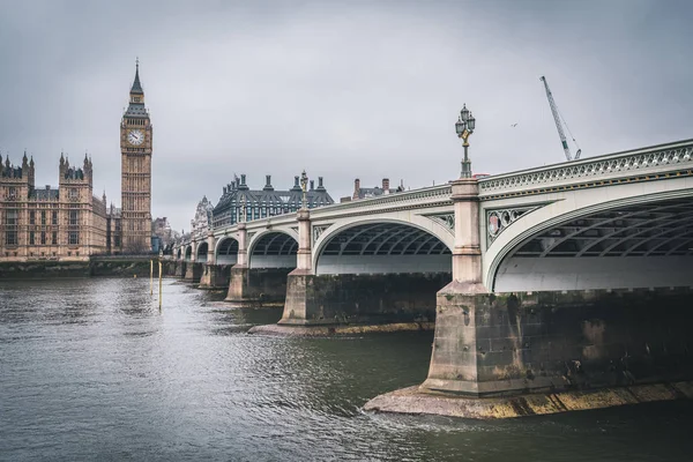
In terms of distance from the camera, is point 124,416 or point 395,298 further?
point 395,298

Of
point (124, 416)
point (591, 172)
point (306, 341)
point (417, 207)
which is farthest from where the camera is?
point (306, 341)

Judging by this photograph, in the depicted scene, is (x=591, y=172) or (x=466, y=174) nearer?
(x=591, y=172)

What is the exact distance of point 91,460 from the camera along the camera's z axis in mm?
18250

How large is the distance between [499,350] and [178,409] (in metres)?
12.2

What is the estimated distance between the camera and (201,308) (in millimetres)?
60281

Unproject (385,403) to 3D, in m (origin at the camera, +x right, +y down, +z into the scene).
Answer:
(1.41, 6.29, 22.73)

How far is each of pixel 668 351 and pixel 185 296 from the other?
60.7m

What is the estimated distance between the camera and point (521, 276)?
23641 millimetres

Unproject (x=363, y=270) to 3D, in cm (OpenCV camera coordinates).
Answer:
(120, 285, 4453)

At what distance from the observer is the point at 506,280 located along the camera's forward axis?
2345 centimetres

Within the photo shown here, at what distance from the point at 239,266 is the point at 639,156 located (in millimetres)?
50487

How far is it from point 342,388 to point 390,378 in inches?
102

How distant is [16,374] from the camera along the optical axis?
1161 inches

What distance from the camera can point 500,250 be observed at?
74.5ft

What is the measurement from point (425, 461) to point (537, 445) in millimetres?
3608

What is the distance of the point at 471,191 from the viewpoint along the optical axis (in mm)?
23922

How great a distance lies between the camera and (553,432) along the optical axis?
64.7 feet

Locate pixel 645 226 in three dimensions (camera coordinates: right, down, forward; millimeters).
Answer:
(10847, -147, 22656)

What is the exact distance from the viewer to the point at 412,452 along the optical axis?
18.4 meters

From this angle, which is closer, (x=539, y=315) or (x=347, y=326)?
(x=539, y=315)

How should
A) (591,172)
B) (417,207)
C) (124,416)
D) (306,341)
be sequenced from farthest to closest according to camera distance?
(306,341) → (417,207) → (124,416) → (591,172)

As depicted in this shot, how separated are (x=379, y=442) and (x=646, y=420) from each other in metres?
9.16
